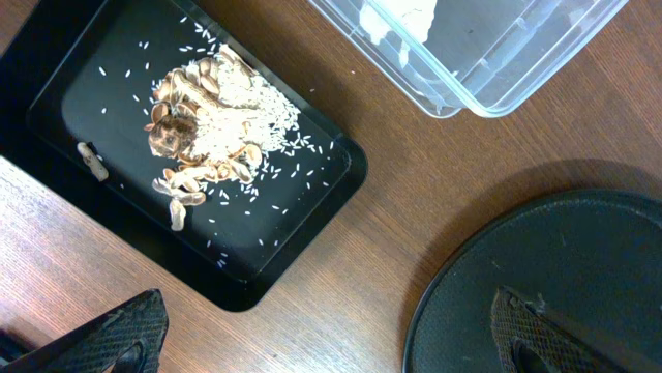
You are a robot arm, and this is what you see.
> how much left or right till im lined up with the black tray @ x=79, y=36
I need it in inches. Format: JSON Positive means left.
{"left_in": 8.5}
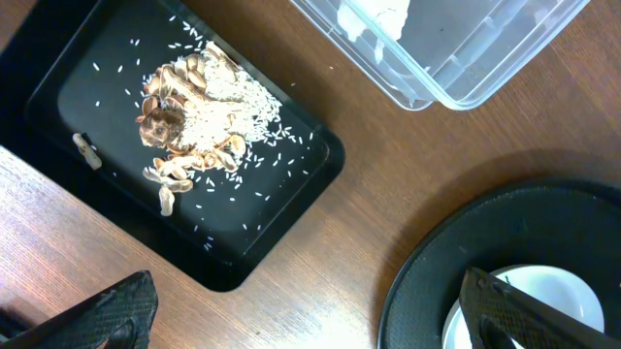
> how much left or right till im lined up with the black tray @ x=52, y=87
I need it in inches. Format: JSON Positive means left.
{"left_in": 9.4}
